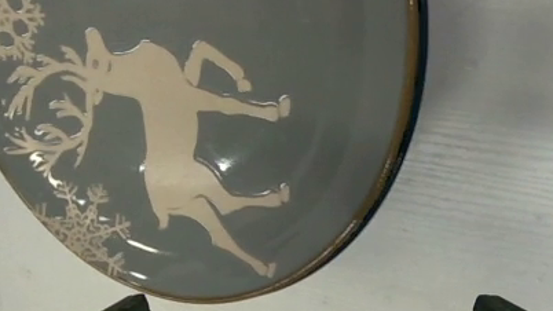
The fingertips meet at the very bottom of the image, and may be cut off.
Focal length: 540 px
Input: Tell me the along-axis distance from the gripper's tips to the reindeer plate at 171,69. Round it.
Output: 11 centimetres
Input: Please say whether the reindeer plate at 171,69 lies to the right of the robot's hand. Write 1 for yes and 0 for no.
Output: 0
